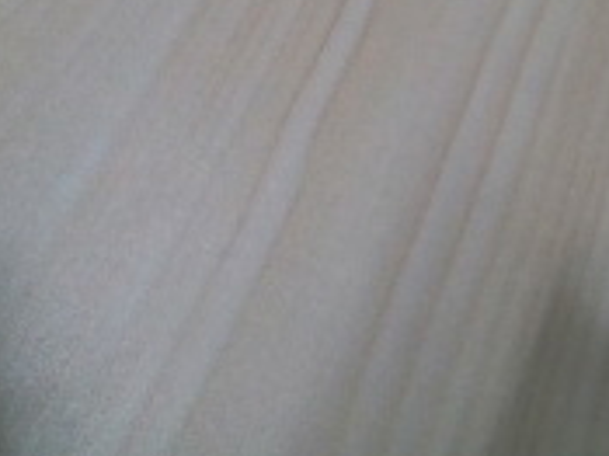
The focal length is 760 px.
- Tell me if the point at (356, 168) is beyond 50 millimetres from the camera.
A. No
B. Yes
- B
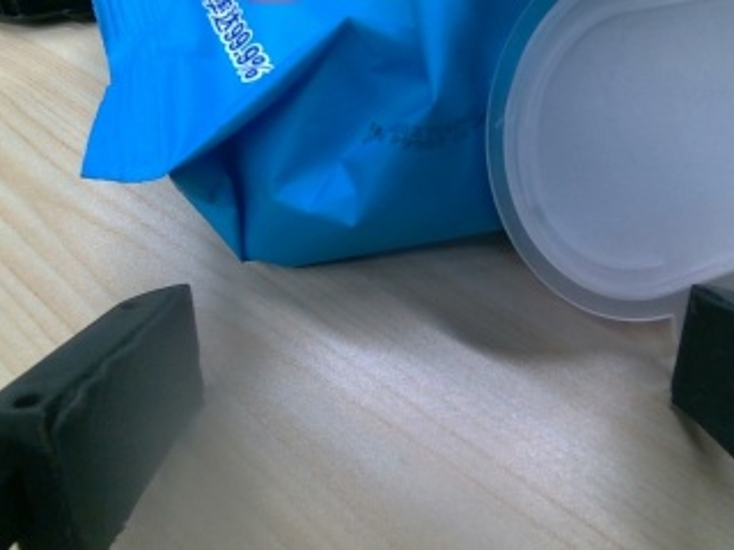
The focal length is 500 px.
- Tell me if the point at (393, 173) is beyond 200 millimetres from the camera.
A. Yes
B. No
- B
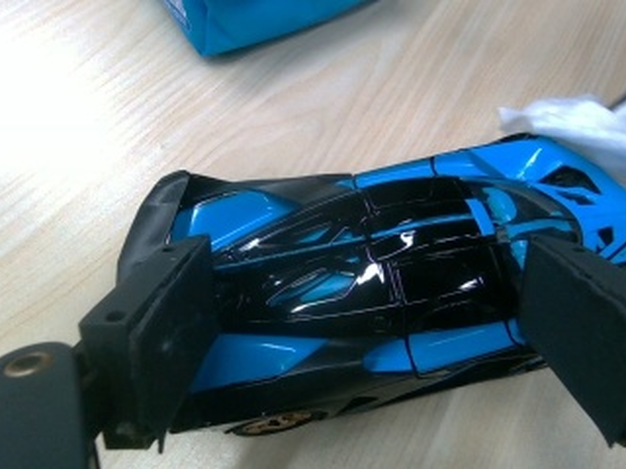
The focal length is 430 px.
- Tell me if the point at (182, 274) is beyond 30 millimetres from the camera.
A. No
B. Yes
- B
